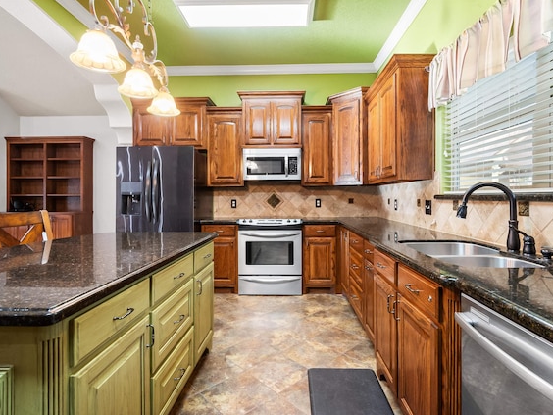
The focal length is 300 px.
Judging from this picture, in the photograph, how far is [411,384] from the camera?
1.42m

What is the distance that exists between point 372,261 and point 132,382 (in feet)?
5.43

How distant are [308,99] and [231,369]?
351cm

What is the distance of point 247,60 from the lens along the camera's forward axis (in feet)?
13.4

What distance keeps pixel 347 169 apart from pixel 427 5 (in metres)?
1.74

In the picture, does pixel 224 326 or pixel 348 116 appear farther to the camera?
pixel 348 116

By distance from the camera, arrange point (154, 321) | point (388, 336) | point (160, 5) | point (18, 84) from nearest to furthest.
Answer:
point (154, 321)
point (388, 336)
point (160, 5)
point (18, 84)

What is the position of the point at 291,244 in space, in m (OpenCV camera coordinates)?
(0.19, 0.46, 3.71)

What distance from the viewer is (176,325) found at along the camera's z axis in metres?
1.64

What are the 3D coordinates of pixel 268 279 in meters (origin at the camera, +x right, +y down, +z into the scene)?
(-0.10, 0.88, 3.71)

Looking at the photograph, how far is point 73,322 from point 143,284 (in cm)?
42

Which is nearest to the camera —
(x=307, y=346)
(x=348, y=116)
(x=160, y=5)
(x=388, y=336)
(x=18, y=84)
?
(x=388, y=336)

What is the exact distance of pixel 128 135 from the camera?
13.6ft

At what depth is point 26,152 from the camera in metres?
5.58

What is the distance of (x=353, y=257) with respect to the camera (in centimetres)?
302

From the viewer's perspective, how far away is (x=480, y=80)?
79.6 inches

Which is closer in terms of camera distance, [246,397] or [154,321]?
[154,321]

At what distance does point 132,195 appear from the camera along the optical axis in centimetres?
369

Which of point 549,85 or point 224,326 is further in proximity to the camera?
point 224,326

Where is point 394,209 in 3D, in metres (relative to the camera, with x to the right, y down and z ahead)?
(1.41, 0.02, 3.57)

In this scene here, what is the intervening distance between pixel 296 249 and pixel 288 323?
101 centimetres

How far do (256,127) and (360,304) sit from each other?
8.14 feet

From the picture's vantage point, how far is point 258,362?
2217 millimetres
